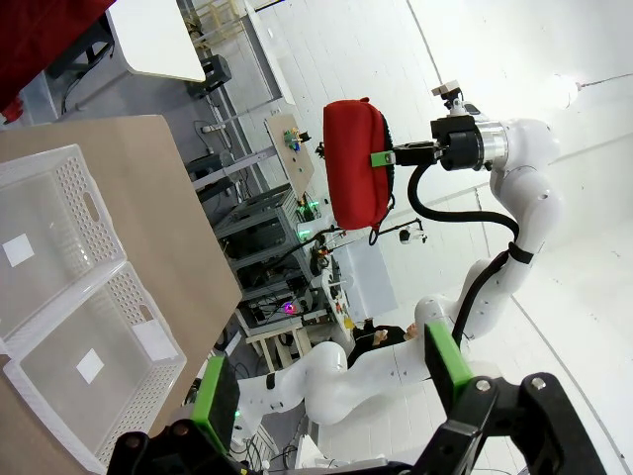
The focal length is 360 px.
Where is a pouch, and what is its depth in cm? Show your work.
Position in the image: (356, 163)
Edge pixels: (353, 100), (364, 228)
Apparent span = sqrt((364 - 353)^2 + (228 - 100)^2) = 128 px
Physical span ≈ 20.5 cm
Distance from the camera = focal length * physical span / apparent span = 360 * 20.5 / 128 = 57.7 cm
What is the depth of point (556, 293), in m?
3.25
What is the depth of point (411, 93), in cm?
359.0
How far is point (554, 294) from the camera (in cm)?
325.1
